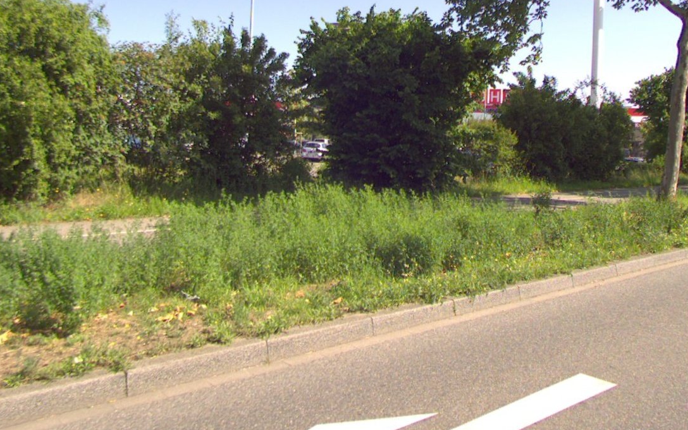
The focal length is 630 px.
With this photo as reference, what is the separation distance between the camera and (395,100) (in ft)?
56.0

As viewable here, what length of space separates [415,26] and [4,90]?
407 inches

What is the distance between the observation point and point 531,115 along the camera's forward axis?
2270cm

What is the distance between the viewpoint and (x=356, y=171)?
1757 centimetres

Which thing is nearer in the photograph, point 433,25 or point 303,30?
point 433,25

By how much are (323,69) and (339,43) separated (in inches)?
70.3

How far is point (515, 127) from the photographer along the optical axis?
22625 mm

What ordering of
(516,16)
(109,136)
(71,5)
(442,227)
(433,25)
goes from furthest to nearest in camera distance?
(433,25) → (516,16) → (109,136) → (71,5) → (442,227)

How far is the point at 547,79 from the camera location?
2369 cm

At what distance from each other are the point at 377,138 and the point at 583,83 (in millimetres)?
13410

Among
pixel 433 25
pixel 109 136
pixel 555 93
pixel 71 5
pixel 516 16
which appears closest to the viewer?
pixel 71 5

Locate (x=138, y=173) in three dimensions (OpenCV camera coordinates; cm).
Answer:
(-461, -90, 1404)

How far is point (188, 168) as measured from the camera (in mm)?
14046

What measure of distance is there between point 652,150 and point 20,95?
3165cm

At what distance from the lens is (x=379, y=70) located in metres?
15.9

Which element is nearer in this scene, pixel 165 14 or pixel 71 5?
pixel 71 5

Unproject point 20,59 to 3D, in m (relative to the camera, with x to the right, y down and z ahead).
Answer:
(-5.48, -2.52, 10.41)

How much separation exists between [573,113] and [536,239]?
14.7 meters

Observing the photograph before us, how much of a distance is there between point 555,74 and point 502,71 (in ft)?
27.6

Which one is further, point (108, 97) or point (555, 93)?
point (555, 93)

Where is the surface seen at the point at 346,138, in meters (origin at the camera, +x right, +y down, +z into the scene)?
(0.09, -1.98, 16.70)

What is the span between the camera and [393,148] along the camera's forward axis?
16102mm

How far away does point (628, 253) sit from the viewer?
26.7ft
